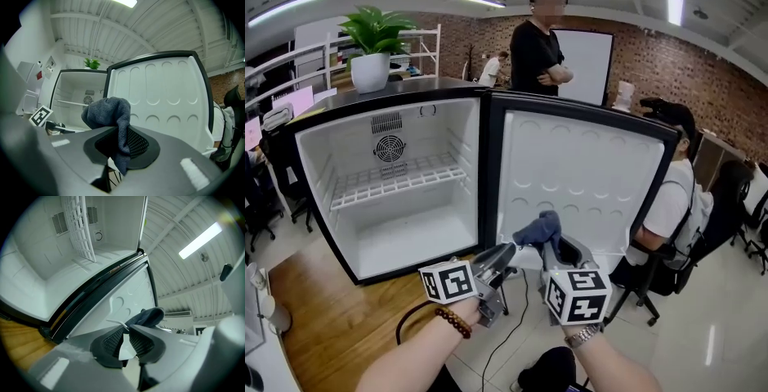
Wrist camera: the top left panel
The spot at pixel column 111, row 125 or the spot at pixel column 175, row 99, which one's closer?
Options: the spot at pixel column 175, row 99 | the spot at pixel column 111, row 125
the spot at pixel column 111, row 125

how far is the cloth at column 107, row 111 from the spot at pixel column 111, row 125 in real life
Options: 0.056 m | 0.029 m | 0.107 m
0.029 m

Say the depth of the cloth at column 107, row 111.
Options: 0.099 m | 0.201 m
0.099 m

What is the direct line distance between the spot at pixel column 174, row 118 and the spot at pixel column 137, row 68?
Options: 0.126 m | 0.355 m | 0.594 m | 0.212 m
0.212 m

Is the separation between the spot at pixel column 155, row 93 and the camera under 0.28 m?
Options: No | Yes
Yes

Determine whether the spot at pixel column 149, row 113 is positioned at a distance of less than 0.3 m from the camera.
Options: Yes | No
Yes

Estimate the camera's range to the spot at pixel column 137, row 68.
Options: 0.303 m | 0.214 m | 0.106 m | 0.151 m
0.214 m

Camera-to-spot at pixel column 143, row 118 range?
Options: 0.092 m | 0.165 m | 0.298 m | 0.536 m
0.165 m

